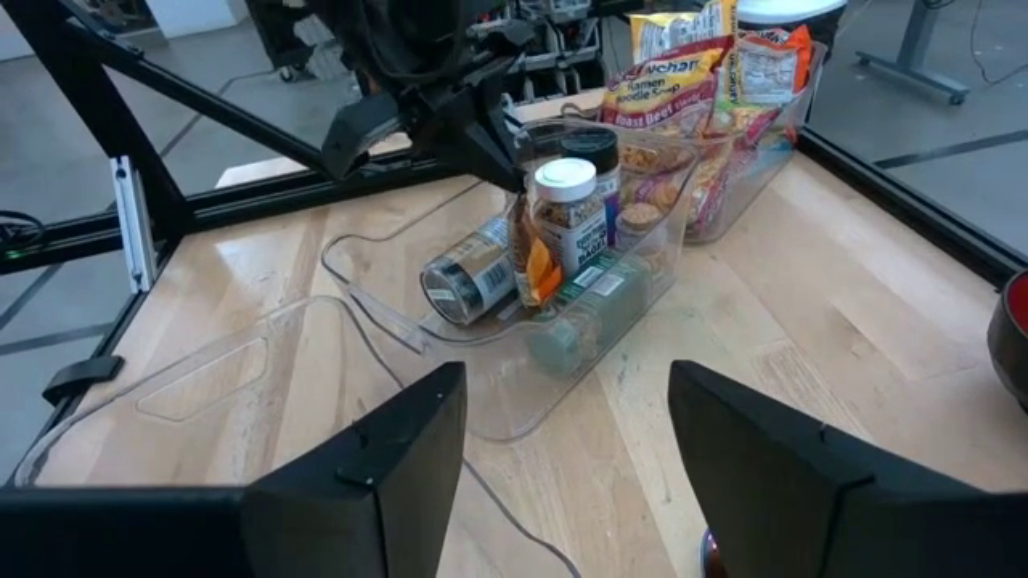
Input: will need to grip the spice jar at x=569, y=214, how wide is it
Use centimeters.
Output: Around 5.2 centimeters across.
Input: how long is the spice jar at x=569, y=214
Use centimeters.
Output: Around 7.9 centimeters, longest side.
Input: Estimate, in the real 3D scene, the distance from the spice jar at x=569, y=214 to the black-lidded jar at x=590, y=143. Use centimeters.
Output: That's roughly 6.8 centimeters.
